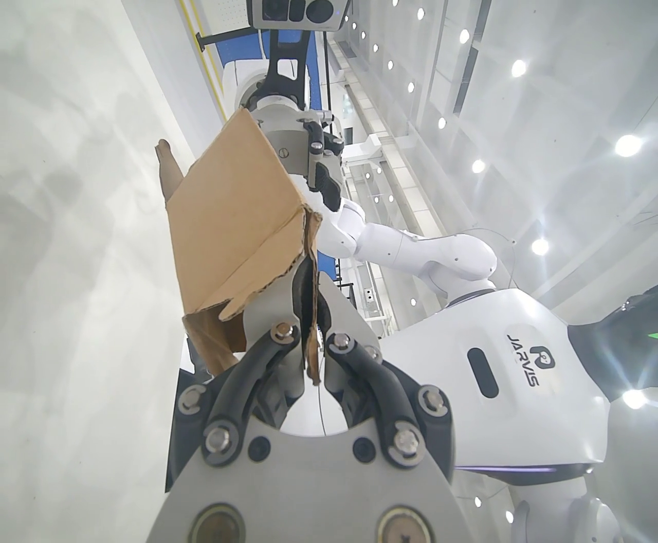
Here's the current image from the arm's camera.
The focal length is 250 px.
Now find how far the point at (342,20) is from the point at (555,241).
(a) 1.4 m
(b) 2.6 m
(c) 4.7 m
(c)
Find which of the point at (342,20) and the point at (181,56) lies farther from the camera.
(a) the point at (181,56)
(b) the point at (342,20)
(a)
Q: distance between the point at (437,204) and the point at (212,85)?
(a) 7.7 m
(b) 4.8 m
(b)
